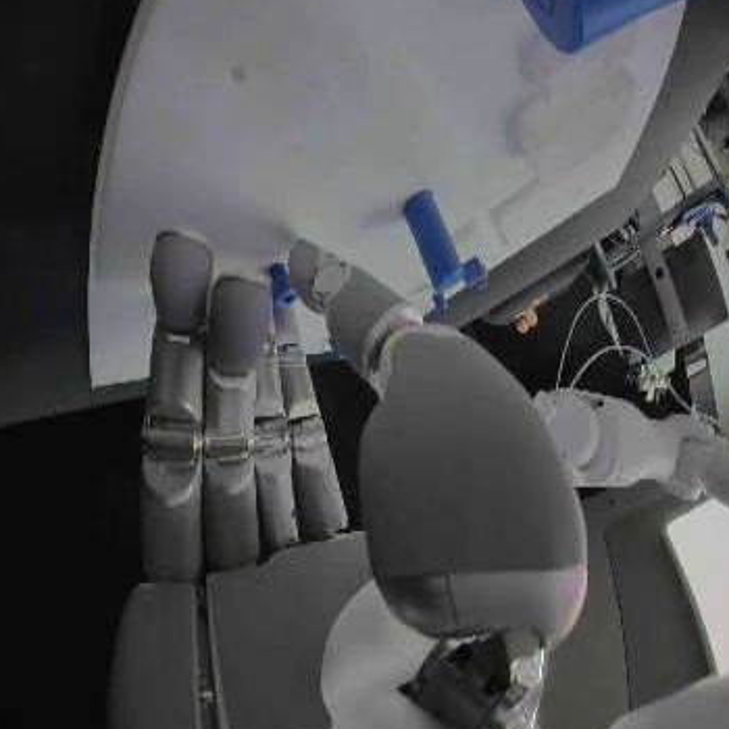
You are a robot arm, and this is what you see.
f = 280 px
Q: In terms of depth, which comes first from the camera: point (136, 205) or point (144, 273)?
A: point (136, 205)
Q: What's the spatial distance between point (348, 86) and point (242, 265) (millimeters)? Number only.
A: 79
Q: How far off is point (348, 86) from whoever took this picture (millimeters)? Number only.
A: 70
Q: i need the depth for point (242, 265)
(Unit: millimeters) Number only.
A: 121
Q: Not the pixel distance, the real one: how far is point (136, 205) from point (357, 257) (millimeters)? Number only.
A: 126
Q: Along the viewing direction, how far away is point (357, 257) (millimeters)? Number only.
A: 170
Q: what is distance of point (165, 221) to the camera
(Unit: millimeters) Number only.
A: 76
